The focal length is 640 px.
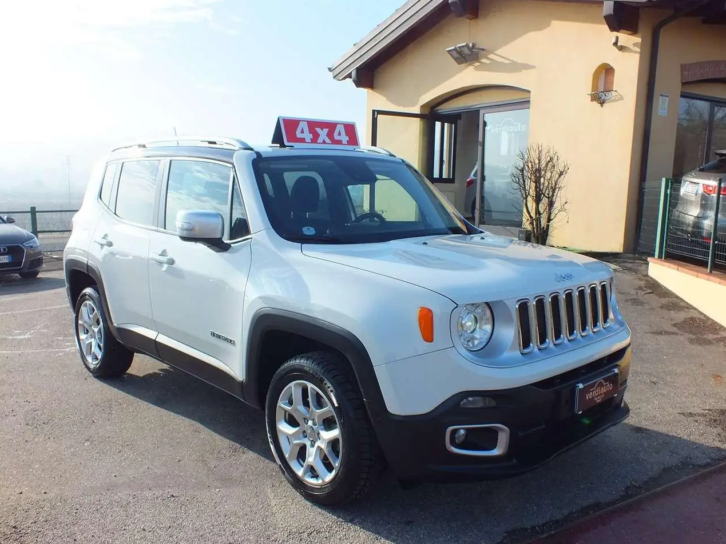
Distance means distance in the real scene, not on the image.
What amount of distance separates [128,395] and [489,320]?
337 centimetres

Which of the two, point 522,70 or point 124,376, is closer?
point 124,376

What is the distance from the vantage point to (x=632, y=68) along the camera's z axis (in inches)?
379

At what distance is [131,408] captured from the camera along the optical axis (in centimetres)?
479

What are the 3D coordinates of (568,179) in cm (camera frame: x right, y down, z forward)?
(345, -156, 1066)

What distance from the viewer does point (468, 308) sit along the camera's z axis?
2861mm

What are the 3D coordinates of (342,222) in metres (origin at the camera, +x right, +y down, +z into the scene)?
(-0.12, -0.31, 3.93)

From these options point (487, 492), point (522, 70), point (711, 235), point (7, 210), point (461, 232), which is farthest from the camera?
point (7, 210)

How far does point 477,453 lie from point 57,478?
248 centimetres

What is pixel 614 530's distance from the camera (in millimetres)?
3121

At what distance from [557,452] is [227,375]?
191cm

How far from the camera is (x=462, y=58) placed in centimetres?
1211

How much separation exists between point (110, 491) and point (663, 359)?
477 centimetres

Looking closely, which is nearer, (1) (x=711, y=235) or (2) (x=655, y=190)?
(1) (x=711, y=235)

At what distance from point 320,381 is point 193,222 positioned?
1165 millimetres

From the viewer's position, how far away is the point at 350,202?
4.17 m

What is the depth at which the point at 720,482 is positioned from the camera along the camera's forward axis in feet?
11.8

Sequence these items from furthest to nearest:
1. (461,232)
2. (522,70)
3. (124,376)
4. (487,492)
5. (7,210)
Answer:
(7,210) > (522,70) > (124,376) > (461,232) > (487,492)

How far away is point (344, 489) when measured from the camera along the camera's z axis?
313 cm

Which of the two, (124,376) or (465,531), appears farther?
(124,376)

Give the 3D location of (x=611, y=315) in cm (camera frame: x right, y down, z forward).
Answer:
(144, 25, 368)

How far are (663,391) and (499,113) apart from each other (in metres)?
8.40

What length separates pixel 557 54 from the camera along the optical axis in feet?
34.8
